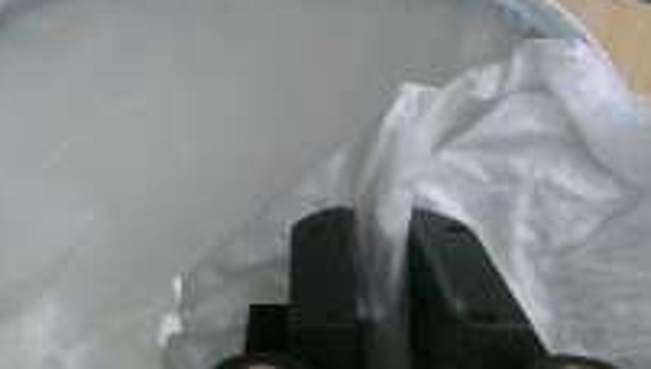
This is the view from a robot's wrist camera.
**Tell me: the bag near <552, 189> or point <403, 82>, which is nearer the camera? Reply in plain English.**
Comparing the bag near <552, 189> with point <403, 82>, the nearer to the camera is the bag near <552, 189>.

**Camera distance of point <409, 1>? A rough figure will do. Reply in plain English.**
The range from the camera to point <409, 1> is 22 cm.

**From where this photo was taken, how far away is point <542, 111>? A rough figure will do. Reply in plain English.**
The distance from the camera to point <542, 111> is 14 cm.

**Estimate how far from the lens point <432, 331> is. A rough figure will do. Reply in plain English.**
The depth at point <432, 331> is 9 cm.

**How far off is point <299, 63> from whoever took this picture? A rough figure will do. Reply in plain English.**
The distance from the camera to point <299, 63> is 24 cm.

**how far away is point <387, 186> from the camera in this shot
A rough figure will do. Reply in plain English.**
Measured from the camera, point <387, 186> is 12 cm away.

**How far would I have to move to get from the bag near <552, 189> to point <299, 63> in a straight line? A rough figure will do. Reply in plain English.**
The distance from the bag near <552, 189> to point <299, 63> is 13 cm.

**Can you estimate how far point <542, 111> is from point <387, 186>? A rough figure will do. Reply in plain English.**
The segment joining point <387, 186> and point <542, 111> has a length of 4 cm.

